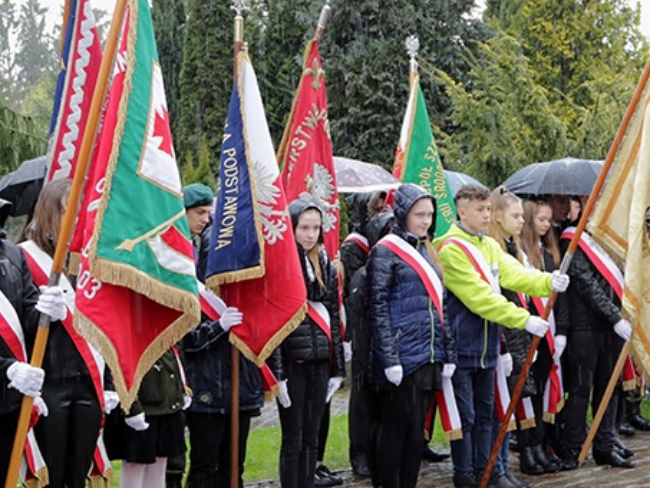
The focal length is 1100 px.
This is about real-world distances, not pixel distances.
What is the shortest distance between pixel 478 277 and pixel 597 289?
1.53m

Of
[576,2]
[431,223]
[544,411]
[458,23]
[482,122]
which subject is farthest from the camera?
[458,23]

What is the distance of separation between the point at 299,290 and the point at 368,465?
9.08 feet

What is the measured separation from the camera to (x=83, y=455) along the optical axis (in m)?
5.48

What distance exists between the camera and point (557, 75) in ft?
68.2

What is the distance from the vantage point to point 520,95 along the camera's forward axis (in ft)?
51.0

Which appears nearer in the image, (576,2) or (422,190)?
(422,190)

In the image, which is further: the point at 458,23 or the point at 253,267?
the point at 458,23

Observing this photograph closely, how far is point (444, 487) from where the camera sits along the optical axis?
7.96 metres

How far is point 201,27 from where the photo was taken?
2896 centimetres

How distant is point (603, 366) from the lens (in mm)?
8763

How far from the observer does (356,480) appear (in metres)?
8.44

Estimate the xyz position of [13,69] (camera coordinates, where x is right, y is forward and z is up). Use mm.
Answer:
(-18958, 69265, 10597)

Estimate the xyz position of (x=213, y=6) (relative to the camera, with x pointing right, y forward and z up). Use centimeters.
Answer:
(-282, 2858, 602)

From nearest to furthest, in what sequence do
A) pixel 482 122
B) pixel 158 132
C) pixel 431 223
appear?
pixel 158 132 < pixel 431 223 < pixel 482 122

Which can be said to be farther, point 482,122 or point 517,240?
point 482,122

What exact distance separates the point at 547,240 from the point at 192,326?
3.95 metres

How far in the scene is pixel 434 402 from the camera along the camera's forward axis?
25.5ft

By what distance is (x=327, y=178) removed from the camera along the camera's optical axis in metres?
8.59

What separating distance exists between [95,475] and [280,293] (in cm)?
143

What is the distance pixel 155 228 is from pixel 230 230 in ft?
2.54

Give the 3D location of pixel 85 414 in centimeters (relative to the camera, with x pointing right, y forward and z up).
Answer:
(-118, 547, -84)

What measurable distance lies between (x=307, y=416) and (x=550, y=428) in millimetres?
2930
